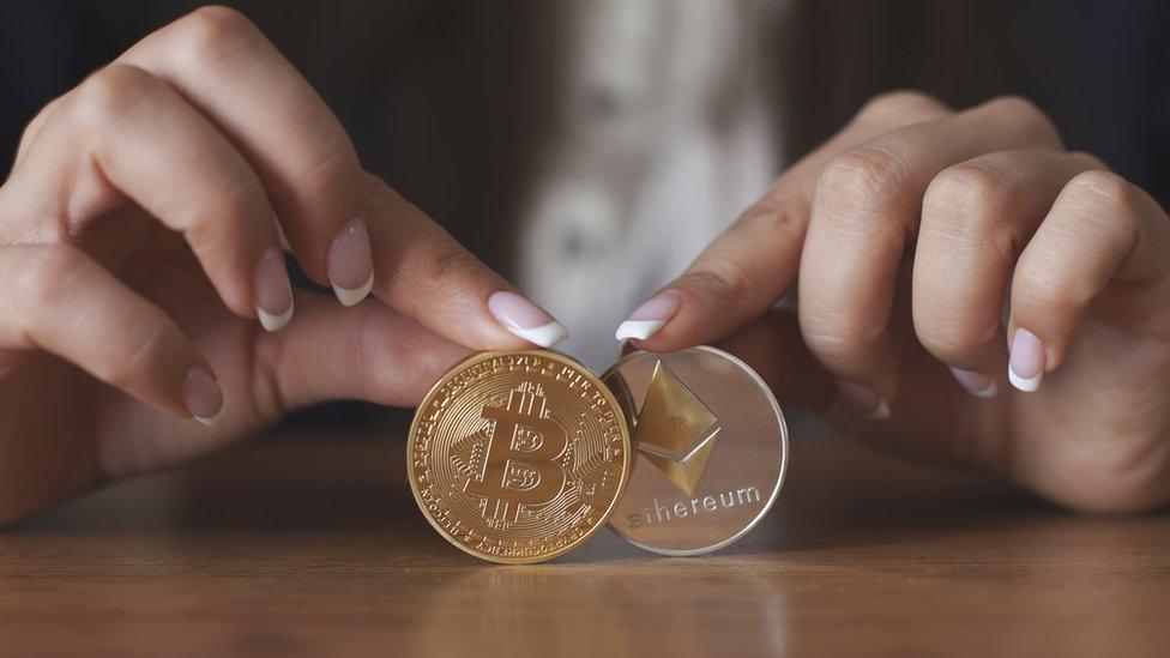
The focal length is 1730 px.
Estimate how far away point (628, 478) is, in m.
0.310
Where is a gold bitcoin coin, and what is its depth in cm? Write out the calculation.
Pixel: (517, 454)
Edge pixels: (411, 481), (627, 430)
Apparent size = sqrt((627 - 411)^2 + (481 - 430)^2) = 222 px
Real size ≈ 3.9 cm
Depth = focal length * real size / apparent size = 1730 * 3.9 / 222 = 30.4 cm
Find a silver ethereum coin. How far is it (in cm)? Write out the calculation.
Pixel: (695, 451)
Edge pixels: (695, 348), (695, 554)
Apparent size = 554 - 348 = 206 px
Real size ≈ 3.8 cm
Depth = focal length * real size / apparent size = 1730 * 3.8 / 206 = 31.9 cm
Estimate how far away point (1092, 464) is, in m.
0.364
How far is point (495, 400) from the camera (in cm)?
30.7
